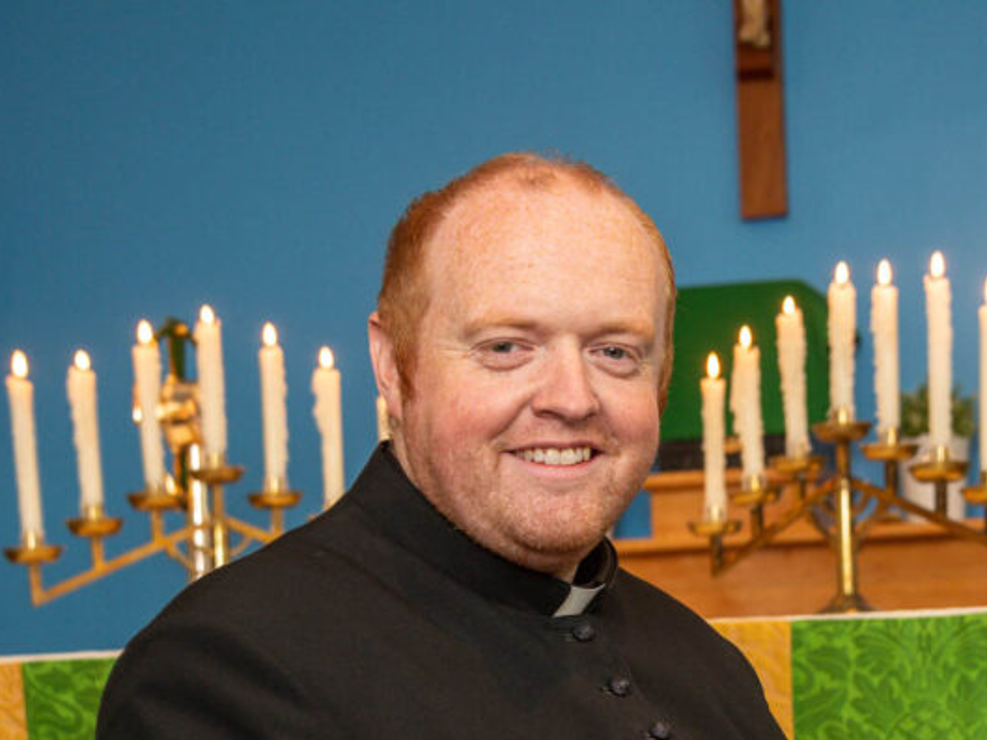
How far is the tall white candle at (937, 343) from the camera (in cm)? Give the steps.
Edge pixels: (938, 251), (939, 461)
Physical size ≈ 26.1 cm
Size in pixels = sqrt((939 - 938)^2 + (461 - 251)^2) = 210 px
Focal length ≈ 2060 px
Depth = focal length * physical size / size in pixels = 2060 * 26.1 / 210 = 256.0 cm
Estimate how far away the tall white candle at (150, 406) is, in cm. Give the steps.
Edge pixels: (144, 318), (153, 495)
Physical size ≈ 22.9 cm
Size in pixels = sqrt((153 - 144)^2 + (495 - 318)^2) = 177 px
Depth = focal length * physical size / size in pixels = 2060 * 22.9 / 177 = 266.5 cm
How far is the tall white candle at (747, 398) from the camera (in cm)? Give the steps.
Edge pixels: (742, 326), (750, 493)
Physical size ≈ 21.7 cm
Size in pixels = sqrt((750 - 742)^2 + (493 - 326)^2) = 167 px
Depth = focal length * physical size / size in pixels = 2060 * 21.7 / 167 = 267.7 cm
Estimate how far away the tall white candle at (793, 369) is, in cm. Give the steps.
Edge pixels: (788, 295), (797, 463)
Physical size ≈ 21.3 cm
Size in pixels = sqrt((797 - 788)^2 + (463 - 295)^2) = 168 px
Depth = focal length * physical size / size in pixels = 2060 * 21.3 / 168 = 261.2 cm
